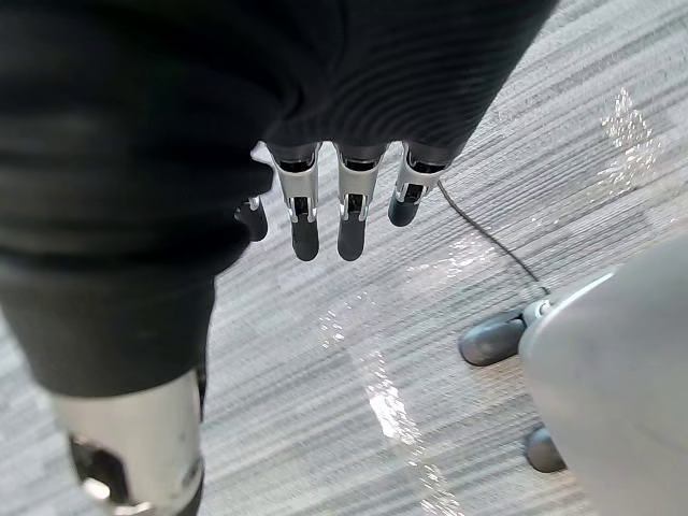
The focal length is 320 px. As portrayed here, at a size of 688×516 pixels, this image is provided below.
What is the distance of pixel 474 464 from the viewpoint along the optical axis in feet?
1.62

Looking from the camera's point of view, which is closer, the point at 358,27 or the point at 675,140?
the point at 358,27

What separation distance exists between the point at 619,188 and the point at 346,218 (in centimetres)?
53.2

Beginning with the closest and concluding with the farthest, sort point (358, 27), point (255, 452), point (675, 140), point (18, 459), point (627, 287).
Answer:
point (358, 27) < point (627, 287) < point (675, 140) < point (255, 452) < point (18, 459)

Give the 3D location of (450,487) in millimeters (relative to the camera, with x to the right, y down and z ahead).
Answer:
(181, 341, 501)

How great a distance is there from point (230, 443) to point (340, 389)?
25.4 centimetres

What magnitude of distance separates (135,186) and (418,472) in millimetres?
605

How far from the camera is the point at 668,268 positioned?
152 mm

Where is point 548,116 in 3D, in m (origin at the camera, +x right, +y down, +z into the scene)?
(0.339, -0.241, 0.511)

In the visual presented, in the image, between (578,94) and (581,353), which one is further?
(578,94)

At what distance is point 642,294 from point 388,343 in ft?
1.35

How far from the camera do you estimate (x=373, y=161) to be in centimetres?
11.6

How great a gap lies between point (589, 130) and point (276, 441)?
2.410 feet

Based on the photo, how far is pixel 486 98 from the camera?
0.231 feet

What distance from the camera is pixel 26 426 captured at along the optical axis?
0.82 metres

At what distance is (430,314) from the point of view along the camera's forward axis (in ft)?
1.75

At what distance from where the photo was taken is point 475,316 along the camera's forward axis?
20.11 inches

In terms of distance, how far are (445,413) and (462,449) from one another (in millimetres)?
58

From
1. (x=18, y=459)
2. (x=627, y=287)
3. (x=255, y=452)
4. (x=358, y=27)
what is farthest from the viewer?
(x=18, y=459)

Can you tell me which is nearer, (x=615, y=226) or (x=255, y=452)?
(x=615, y=226)

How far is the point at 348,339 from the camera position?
570 millimetres

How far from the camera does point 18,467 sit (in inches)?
32.12

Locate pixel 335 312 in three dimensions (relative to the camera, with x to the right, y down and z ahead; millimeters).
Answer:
(2, 78, 582)
